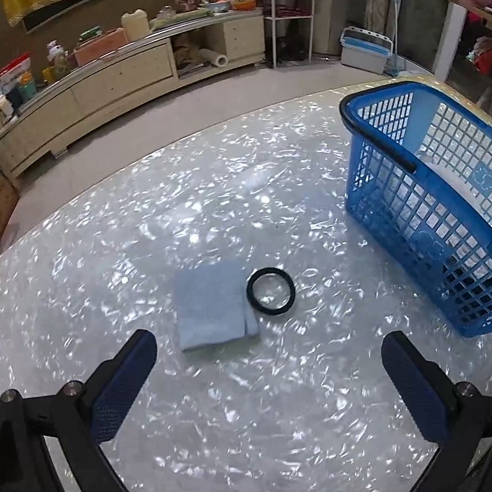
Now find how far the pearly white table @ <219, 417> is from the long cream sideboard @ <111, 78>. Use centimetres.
It comes to 148.5 centimetres.
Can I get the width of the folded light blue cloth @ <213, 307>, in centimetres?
Something like 7.1 centimetres.
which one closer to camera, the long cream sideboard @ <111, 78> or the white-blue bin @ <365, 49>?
It looks like the long cream sideboard is nearer.
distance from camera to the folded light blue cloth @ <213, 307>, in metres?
0.245 metres.
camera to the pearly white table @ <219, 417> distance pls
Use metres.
Roughly 0.201 metres from the viewpoint.
